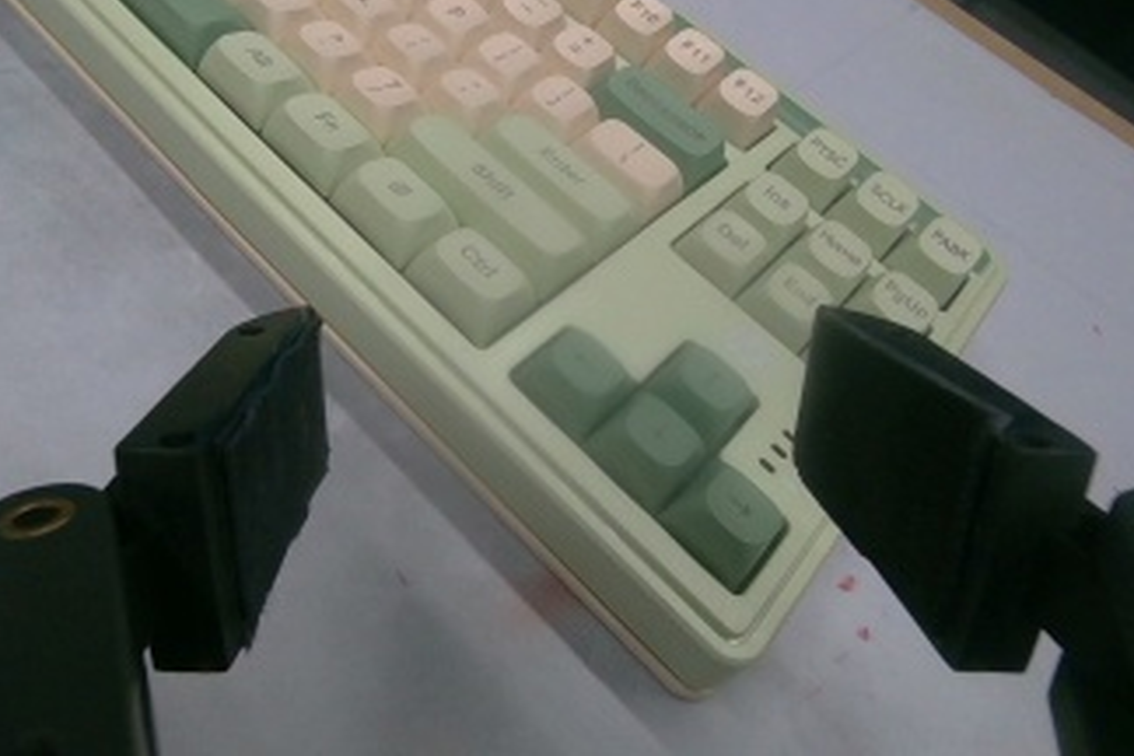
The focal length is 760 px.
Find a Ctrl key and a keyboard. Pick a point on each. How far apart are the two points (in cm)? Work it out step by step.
Ctrl key: at (463, 274), depth: about 15.0 cm
Keyboard: at (561, 215), depth: about 17.0 cm
Difference across the image: about 2.6 cm
Depth difference = 17.0 - 15.0 = 2.0 cm
Straight-line distance = sqrt(difference across the image^2 + depth difference^2) = sqrt(2.6^2 + 2.0^2) = 3.3 cm
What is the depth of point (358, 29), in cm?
18.7
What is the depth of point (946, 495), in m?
0.08
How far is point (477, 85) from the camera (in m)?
0.18
